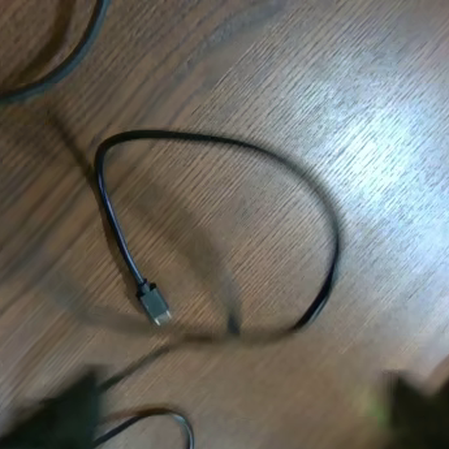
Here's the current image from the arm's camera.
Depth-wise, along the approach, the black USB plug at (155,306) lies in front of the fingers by 9.8cm.
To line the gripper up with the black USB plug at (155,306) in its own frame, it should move 4.5cm left and 4.6cm down.
